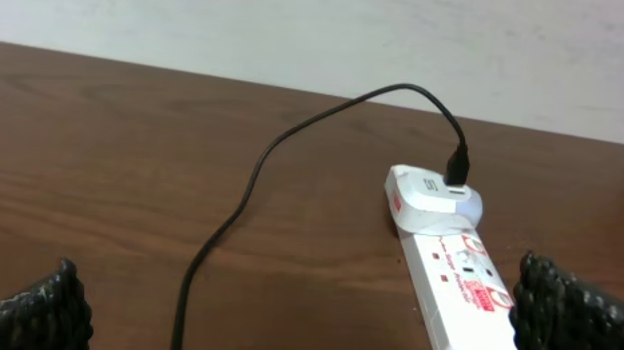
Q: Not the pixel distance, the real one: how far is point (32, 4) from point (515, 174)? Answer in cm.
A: 64.2 cm
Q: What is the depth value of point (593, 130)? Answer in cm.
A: 66.4 cm
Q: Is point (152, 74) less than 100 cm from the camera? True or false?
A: true
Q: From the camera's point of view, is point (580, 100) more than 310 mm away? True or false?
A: true
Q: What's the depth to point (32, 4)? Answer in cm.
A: 53.8 cm
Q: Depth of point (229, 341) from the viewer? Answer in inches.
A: 10.7 in
